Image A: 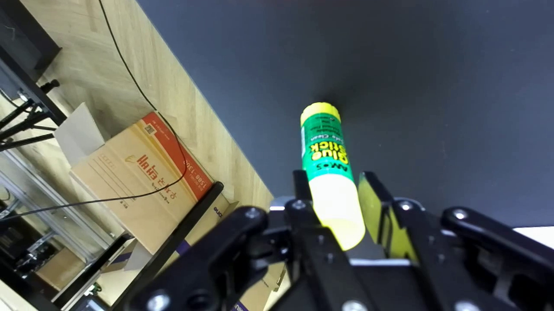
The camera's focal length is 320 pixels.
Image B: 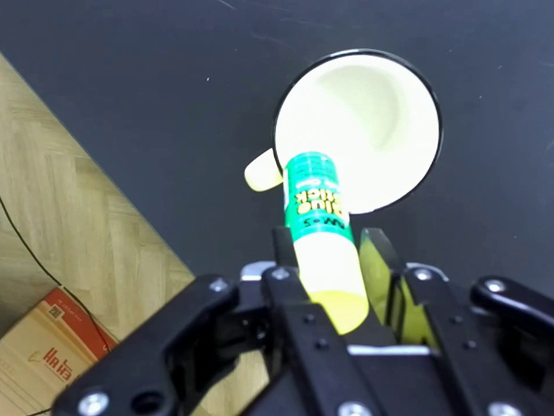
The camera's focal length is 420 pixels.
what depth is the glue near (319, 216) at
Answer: Around 17.7 cm.
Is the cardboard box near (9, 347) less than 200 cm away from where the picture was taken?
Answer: Yes.
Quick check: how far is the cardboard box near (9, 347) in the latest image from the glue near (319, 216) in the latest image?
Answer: Around 121.9 cm.
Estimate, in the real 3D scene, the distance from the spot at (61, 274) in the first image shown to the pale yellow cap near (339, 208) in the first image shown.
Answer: Around 288.1 cm.
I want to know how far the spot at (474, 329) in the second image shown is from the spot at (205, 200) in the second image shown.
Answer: Around 28.6 cm.
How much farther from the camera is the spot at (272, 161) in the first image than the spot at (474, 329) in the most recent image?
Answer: 19.9 cm.
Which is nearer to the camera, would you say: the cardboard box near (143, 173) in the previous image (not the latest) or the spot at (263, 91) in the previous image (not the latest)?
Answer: The spot at (263, 91) in the previous image (not the latest).
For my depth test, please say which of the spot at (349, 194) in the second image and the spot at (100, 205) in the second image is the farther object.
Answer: The spot at (100, 205) in the second image.
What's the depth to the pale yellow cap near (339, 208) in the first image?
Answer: Around 15.3 cm.
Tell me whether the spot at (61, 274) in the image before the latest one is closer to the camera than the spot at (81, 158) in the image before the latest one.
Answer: No.
